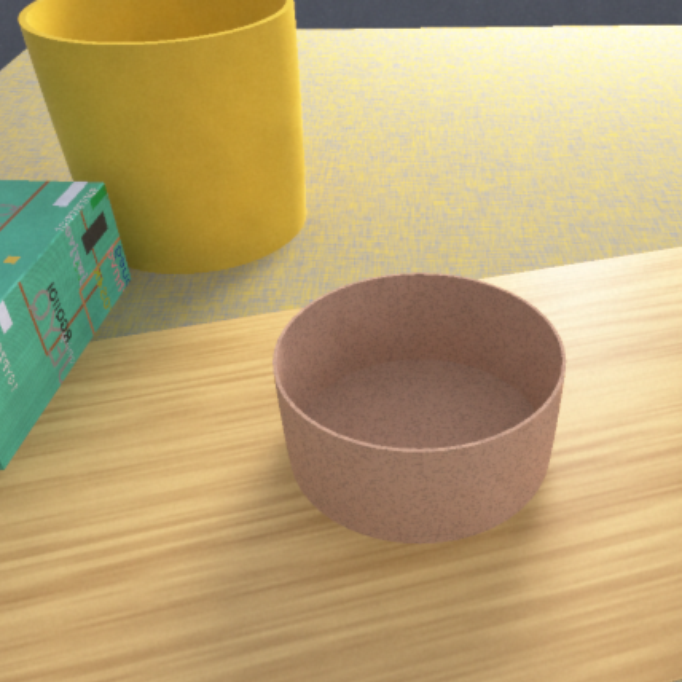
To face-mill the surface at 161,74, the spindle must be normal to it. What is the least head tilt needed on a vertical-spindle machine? Roughly 89°
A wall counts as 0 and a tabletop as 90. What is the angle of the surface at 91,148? Roughly 2°
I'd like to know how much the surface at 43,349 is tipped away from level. Roughly 90°
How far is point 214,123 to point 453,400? Roughly 18.9 cm
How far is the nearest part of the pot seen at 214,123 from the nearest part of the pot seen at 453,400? Roughly 12.1 cm
